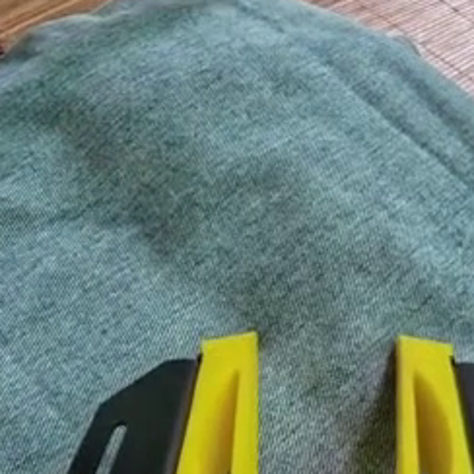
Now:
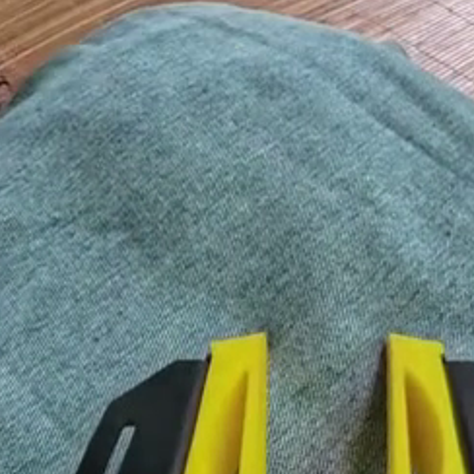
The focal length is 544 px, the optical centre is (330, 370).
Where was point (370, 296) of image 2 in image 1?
[381, 298]
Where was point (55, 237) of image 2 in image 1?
[63, 229]
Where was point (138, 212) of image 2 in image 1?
[149, 207]
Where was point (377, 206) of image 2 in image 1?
[391, 211]
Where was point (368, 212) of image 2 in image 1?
[382, 216]
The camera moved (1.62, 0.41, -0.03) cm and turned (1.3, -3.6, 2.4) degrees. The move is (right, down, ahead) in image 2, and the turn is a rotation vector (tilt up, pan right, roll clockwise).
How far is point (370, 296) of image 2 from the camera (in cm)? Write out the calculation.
In image 1: (381, 298)
Lens distortion: small
Corrected for the turn = (381, 298) rotated by (-1.3, 3.6, -2.4) degrees = (413, 307)
Disparity in x = 413 - 370 = 43 px
Pixels from centre = 413 - 330 = 83 px
Depth = (focal length * move right - pixels from centre * move ahead) / disparity = (544 * 1.62 - 83 * (-0.03)) / 43 = (881.28 - (-2.49)) / 43 = 883.77 / 43 = 20.6 cm
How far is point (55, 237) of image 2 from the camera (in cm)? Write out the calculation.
In image 1: (63, 229)
Lens distortion: too large to triangulate
Depth by eye ~ 20.5 cm
